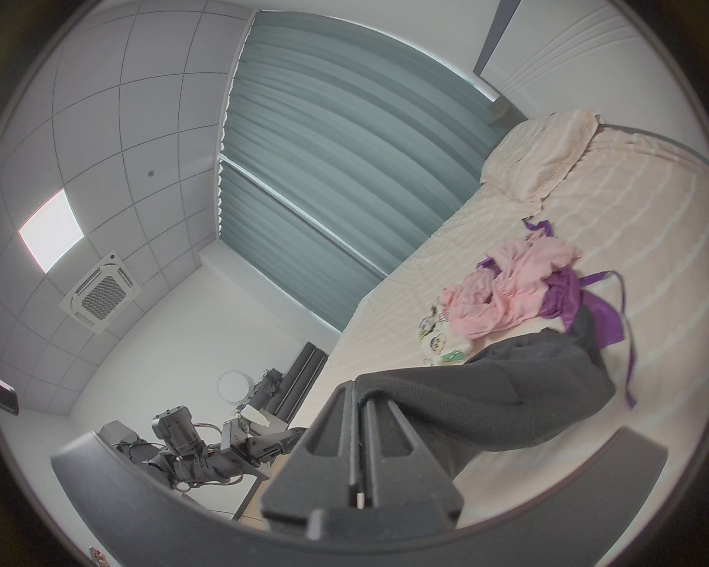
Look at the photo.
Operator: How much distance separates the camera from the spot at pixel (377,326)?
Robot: I'd say 3.6 feet.
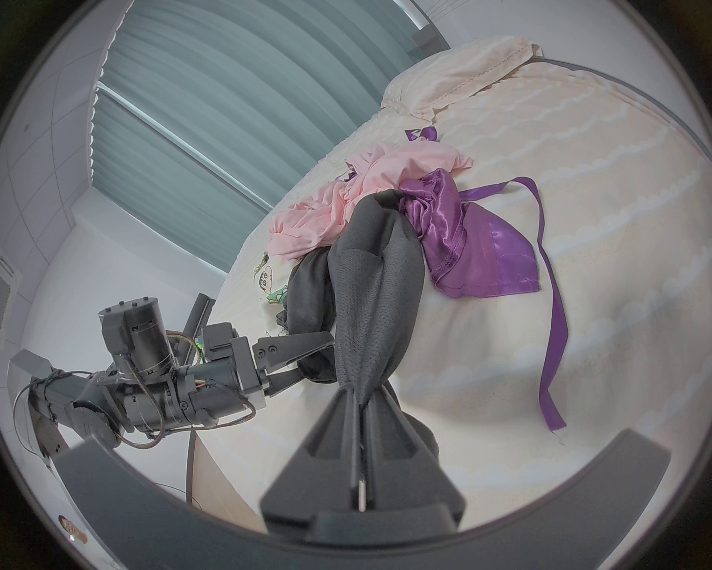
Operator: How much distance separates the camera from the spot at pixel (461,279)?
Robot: I'd say 0.5 feet.
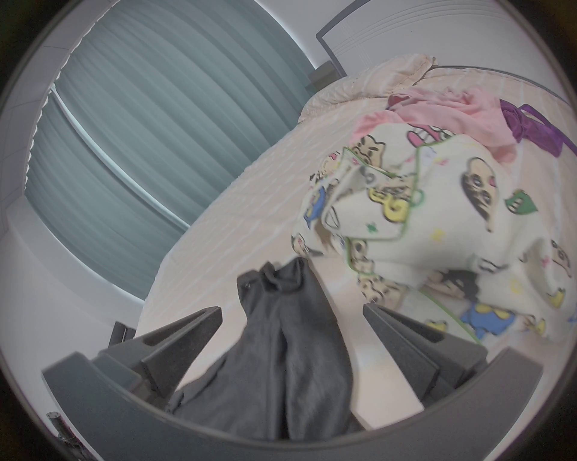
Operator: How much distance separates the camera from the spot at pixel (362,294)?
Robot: I'd say 0.4 feet.
